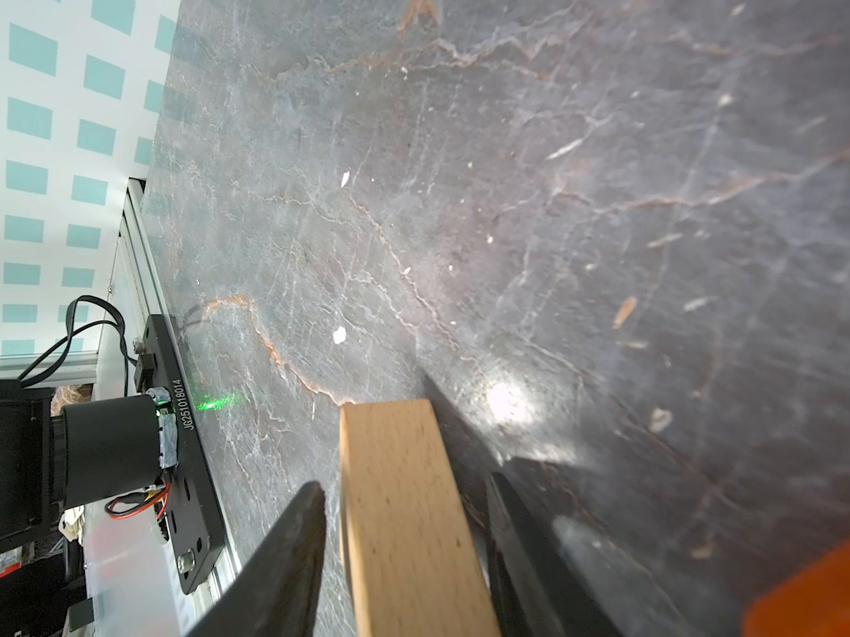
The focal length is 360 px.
Measured sideways from the fingers, the position of the plain tan block at <410, 512> is 0.1 cm to the right.
